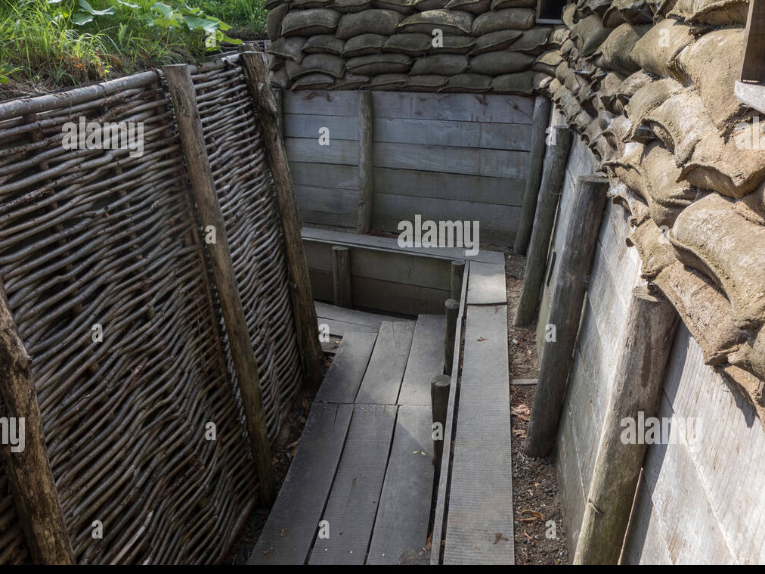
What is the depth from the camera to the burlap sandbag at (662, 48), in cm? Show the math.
Edge pixels: (678, 21), (646, 71)
Actual size across the view ≈ 26.5 cm
Size in pixels = sqrt((678 - 646)^2 + (71 - 21)^2) = 59 px
Focal length ≈ 620 px
Depth = focal length * actual size / size in pixels = 620 * 26.5 / 59 = 278.5 cm
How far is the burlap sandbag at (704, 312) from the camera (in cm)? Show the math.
Edge pixels: (665, 268), (726, 360)
Actual size across the view ≈ 27.8 cm
Size in pixels = sqrt((726 - 665)^2 + (360 - 268)^2) = 110 px
Depth = focal length * actual size / size in pixels = 620 * 27.8 / 110 = 156.7 cm
